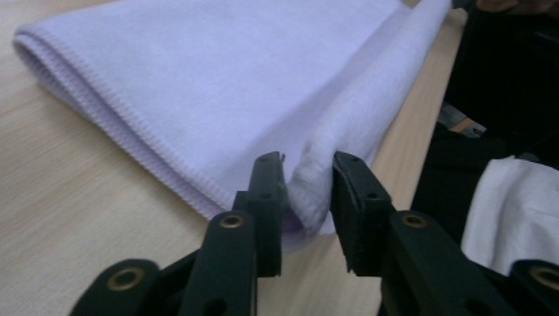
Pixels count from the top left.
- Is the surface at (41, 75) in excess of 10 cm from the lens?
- yes
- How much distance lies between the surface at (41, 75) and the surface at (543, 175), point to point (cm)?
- 43.0 cm
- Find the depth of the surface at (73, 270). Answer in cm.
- 10.9 cm
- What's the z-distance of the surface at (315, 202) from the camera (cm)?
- 10.0 cm
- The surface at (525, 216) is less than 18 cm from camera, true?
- no
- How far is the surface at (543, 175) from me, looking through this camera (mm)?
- 298 mm
